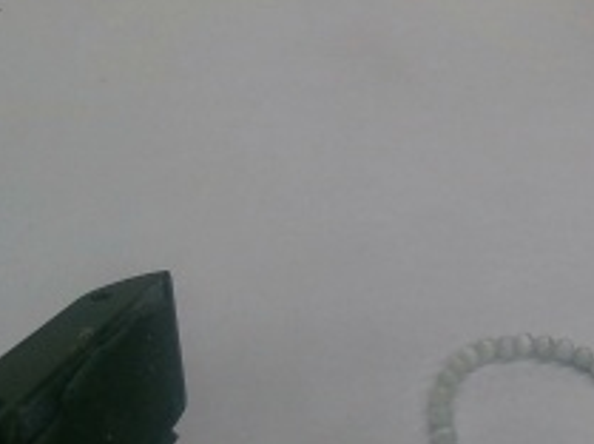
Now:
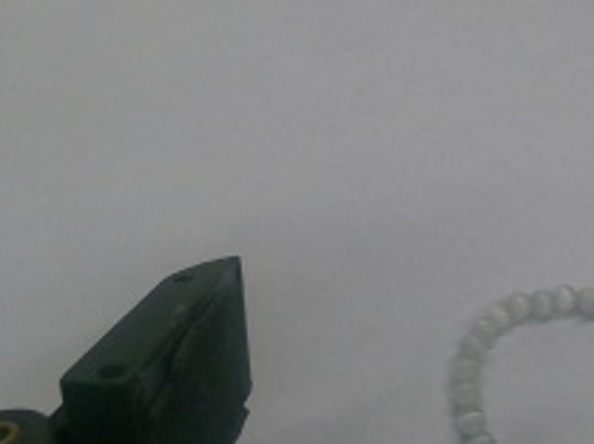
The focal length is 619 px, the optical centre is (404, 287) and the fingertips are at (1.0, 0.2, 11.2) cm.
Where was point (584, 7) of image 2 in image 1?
[550, 105]
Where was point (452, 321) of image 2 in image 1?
[430, 359]
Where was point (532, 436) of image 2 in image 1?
out of view
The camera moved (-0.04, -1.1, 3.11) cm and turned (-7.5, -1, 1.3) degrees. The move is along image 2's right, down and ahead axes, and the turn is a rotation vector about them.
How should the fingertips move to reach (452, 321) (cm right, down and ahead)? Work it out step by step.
Match in image 1: (430, 359)
Lens distortion: small
With the camera's turn undone = (430, 359) rotated by (7.5, 1, -1.3) degrees = (441, 277)
Parallax in y = 277 − 321 = -44 px
Pixels from centre = 277 − 287 = -10 px
Depth = (focal length × move down − pixels from centre × move ahead) / parallax = (619 × (-1.1) − (-10) × 3.11) / (-44) = (-680.9 − (-31.1)) / (-44) = -649.8 / (-44) = 14.8 cm
Right of the camera = (x − centre x) × depth / focal length = (452 − 404) × 14.8 / 619 = 1.1 cm
Down from the camera = (y − centre y) × depth / focal length = (321 − 287) × 14.8 / 619 = 0.8 cm
From the fingertips = (right, down, depth) − fingertips = (1.1, 0.8, 14.8) − (1.0, 0.2, 11.2) = (0.1, 0.6, 3.6) cm
If I closed now, would that point be between the fingertips? no
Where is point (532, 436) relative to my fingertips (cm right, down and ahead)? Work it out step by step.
Match in image 1: out of view, so can't triangulate
Depth ≈ 12.8 cm
Right of the camera = (x − centre x) × depth / focal length = (532 − 404) × 12.8 / 619 = 2.6 cm
Down from the camera = (y − centre y) × depth / focal length = (436 − 287) × 12.8 / 619 = 3.1 cm
From the fingertips = (right, down, depth) − fingertips = (2.6, 3.1, 12.8) − (1.0, 0.2, 11.2) = (1.6, 2.9, 1.6) cm
If I closed now, would that point be between the fingertips? no
